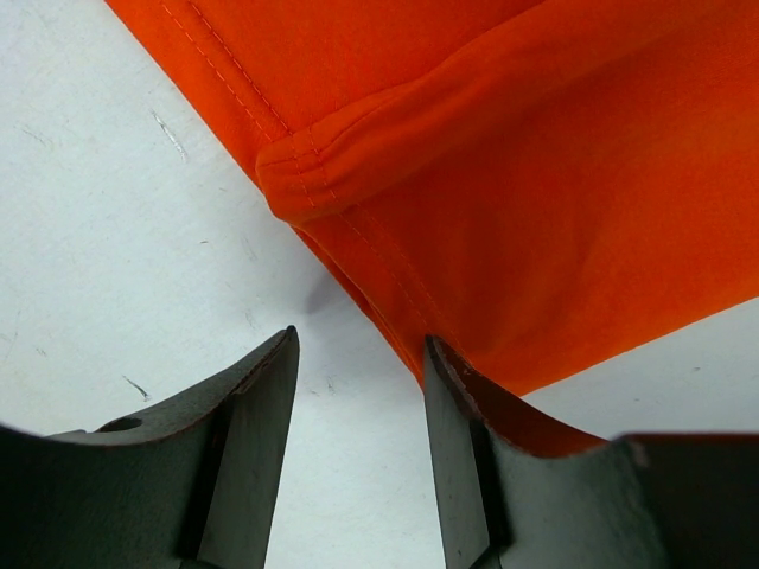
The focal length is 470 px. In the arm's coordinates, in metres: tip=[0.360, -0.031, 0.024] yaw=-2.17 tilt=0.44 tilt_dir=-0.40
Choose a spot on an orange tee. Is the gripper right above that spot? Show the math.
Orange tee: pixel (523, 177)
Going straight down, the gripper lands at: (365, 320)
Error right in the picture ~ 0.046 m
Error up in the picture ~ 0.053 m
Picture right, in the arm's axes = (cos(yaw), sin(yaw)) = (cos(-2.17), sin(-2.17)) = (-0.564, -0.826)
Picture up, in the arm's axes = (-sin(yaw), cos(yaw)) = (0.826, -0.564)
Move = error right * picture right + error up * picture up = 0.046 * (-0.564, -0.826) + 0.053 * (0.826, -0.564) = (0.018, -0.068) m
Goal = tip + move = (0.360, -0.031) + (0.018, -0.068) = (0.378, -0.099) m
Length of the move = sqrt(0.018**2 + (-0.068)**2) = 0.070 m
Lined up (within 0.02 m)? 0.070 >= 0.02, so no
